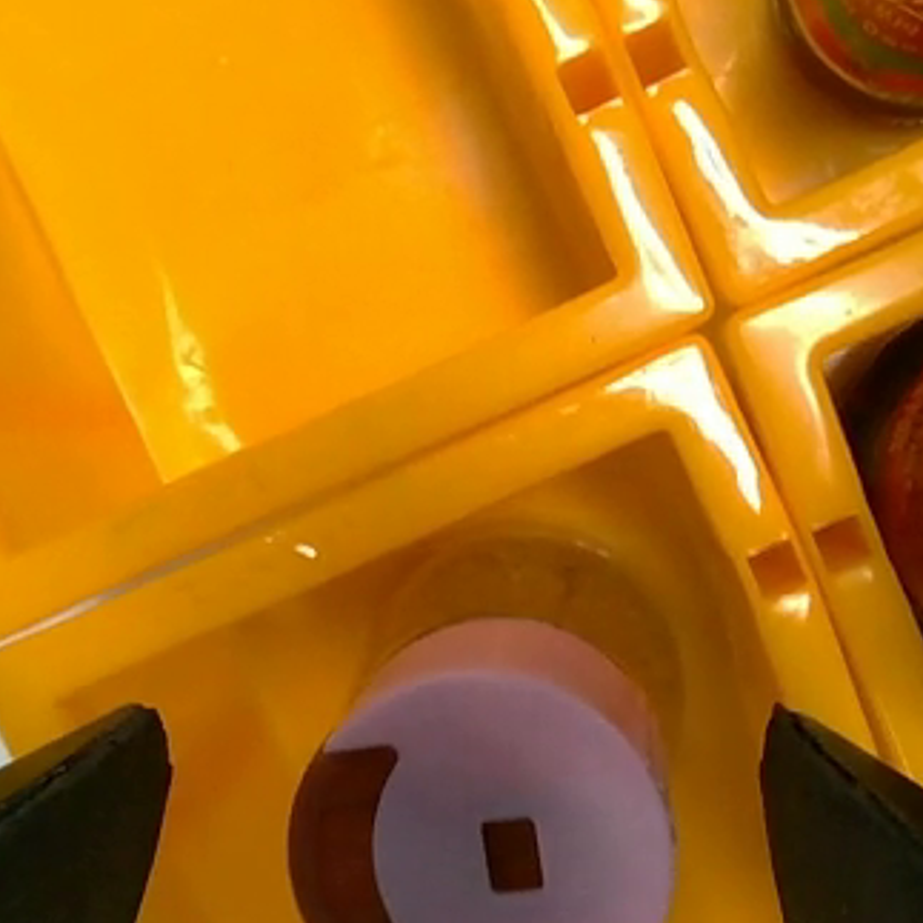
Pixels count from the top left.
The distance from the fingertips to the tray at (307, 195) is 13.0 cm.
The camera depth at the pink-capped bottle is 12.6 cm.
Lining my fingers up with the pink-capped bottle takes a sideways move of 0.7 cm right.
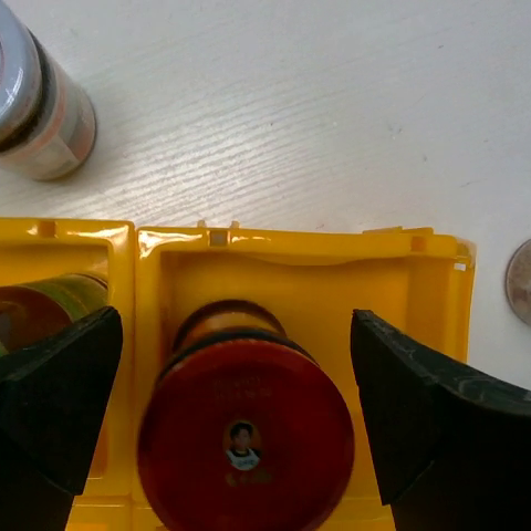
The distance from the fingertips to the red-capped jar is 3.9 cm.
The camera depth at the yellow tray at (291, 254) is 19.0 cm.
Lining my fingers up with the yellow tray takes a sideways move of 2.3 cm right.
